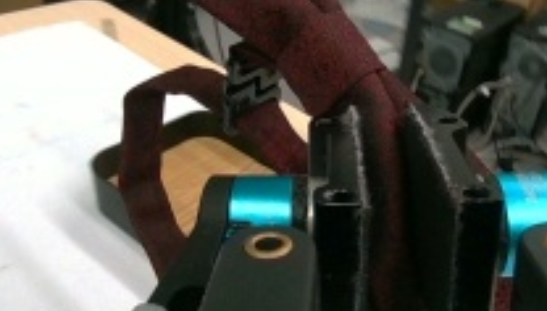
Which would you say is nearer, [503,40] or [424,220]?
[424,220]

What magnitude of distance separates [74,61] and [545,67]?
1.337 metres

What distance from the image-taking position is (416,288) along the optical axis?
0.093 meters

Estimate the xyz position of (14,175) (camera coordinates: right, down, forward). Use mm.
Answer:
(-162, 12, 376)

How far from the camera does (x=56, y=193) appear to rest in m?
0.362

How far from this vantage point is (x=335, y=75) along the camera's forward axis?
0.106m

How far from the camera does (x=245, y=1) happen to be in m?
0.110

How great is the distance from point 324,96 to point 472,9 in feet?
5.309

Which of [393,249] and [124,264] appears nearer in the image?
[393,249]

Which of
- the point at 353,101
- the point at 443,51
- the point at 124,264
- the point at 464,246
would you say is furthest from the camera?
the point at 443,51

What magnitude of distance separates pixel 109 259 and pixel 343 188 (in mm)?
262

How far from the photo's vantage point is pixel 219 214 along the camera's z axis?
0.281 feet

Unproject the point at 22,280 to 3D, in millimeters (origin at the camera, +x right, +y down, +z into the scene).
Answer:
(-127, 63, 305)

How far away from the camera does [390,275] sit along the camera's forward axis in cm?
9.3

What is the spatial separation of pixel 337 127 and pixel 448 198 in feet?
0.082

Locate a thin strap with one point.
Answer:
(148, 151)

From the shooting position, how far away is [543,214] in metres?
0.080

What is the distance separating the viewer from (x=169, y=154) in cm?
38.2
